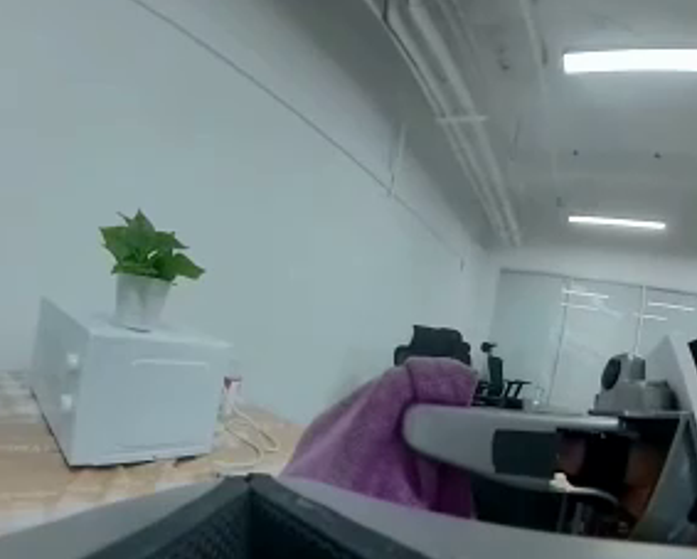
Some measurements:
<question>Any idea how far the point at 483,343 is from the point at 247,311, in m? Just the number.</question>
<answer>4.98</answer>
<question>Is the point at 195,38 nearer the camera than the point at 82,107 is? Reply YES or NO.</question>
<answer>NO</answer>
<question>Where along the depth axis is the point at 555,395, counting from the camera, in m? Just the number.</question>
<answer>5.61</answer>
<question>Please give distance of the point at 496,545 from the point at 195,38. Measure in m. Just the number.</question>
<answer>1.79</answer>
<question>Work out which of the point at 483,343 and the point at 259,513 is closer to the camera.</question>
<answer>point at 259,513</answer>
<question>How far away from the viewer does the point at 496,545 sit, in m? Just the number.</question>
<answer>0.07</answer>
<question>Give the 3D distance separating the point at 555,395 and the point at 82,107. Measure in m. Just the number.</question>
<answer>6.63</answer>
